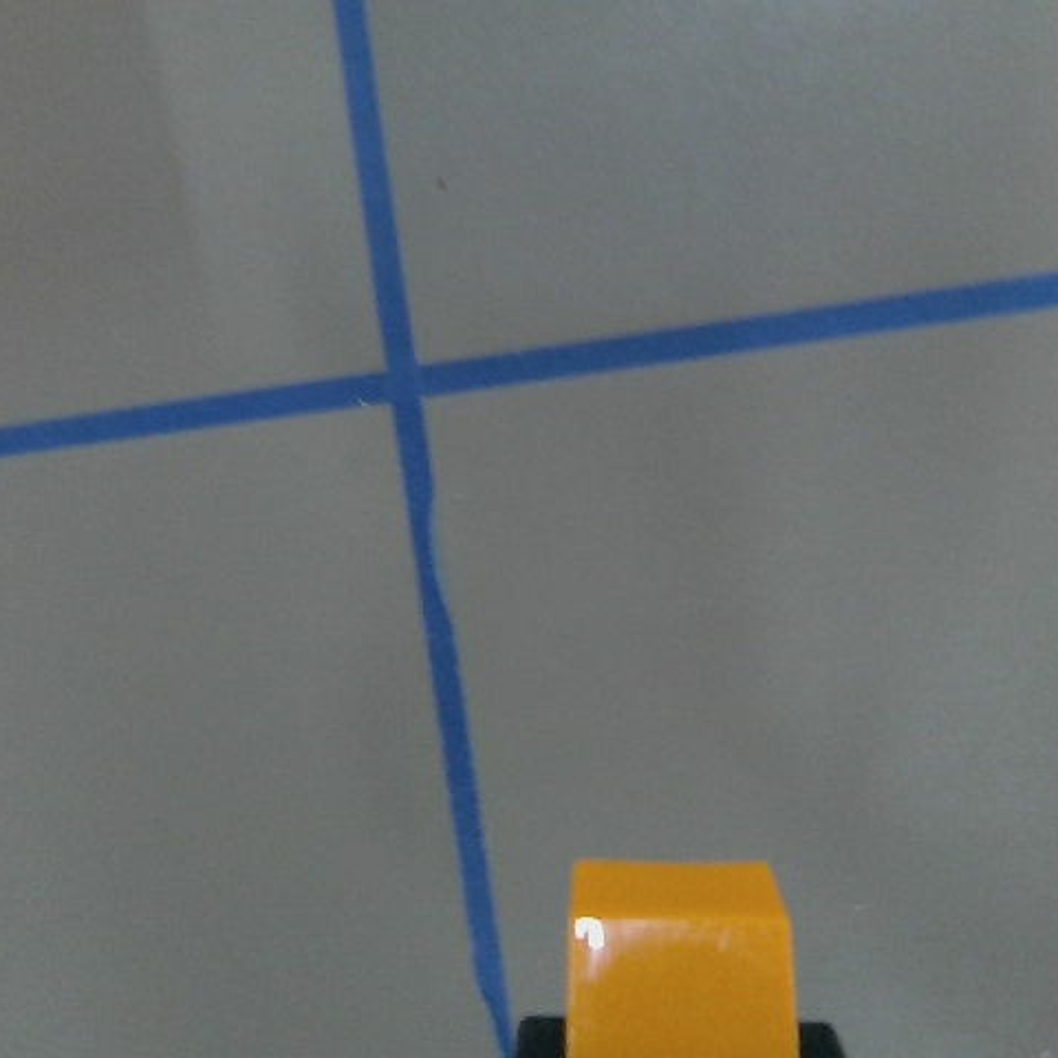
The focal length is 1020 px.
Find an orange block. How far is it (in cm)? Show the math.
Position in the image: (682, 946)
Edges: (569, 959), (792, 959)
Span in pixels = 792 - 569 = 223 px
True span ~ 2.9 cm
Depth = focal length * true span / span in pixels = 1020 * 2.9 / 223 = 13.3 cm
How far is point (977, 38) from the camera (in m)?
0.285
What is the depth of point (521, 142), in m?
0.305
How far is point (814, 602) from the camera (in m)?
0.307
